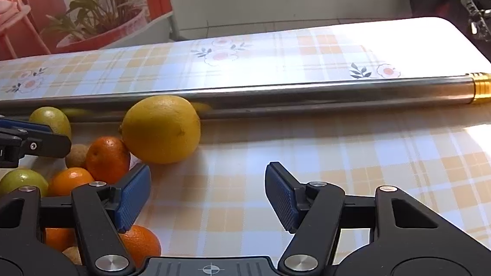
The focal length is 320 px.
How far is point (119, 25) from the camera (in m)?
1.086
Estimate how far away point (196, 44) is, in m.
0.416
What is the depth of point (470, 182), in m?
0.182
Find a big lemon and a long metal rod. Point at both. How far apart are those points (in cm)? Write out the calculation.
Big lemon: at (161, 129), depth ≈ 23.2 cm
Long metal rod: at (471, 88), depth ≈ 22.7 cm
Difference across the image ≈ 28.3 cm
Depth difference = 23.2 - 22.7 = 0.5 cm
Total distance = sqrt(difference across the image^2 + depth difference^2) = sqrt(28.3^2 + 0.5^2) = 28.3 cm
